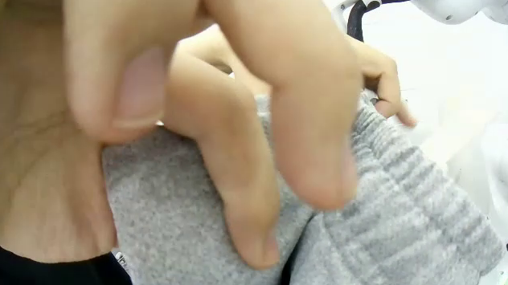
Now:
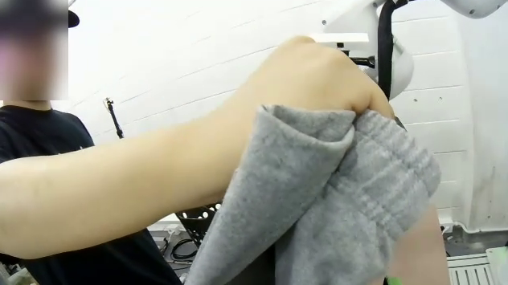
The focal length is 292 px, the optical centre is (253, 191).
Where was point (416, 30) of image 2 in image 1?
[383, 33]
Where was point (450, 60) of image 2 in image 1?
[416, 63]
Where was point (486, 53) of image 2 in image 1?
[454, 56]
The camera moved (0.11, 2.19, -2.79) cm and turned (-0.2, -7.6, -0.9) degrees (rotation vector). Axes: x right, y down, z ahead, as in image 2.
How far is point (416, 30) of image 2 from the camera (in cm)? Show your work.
Same point in image 1: (383, 33)
Lens distortion: too large to triangulate
Depth ≈ 117.0 cm
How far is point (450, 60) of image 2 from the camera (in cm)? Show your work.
Same point in image 1: (416, 63)
Lens distortion: too large to triangulate
Depth ≈ 116.2 cm
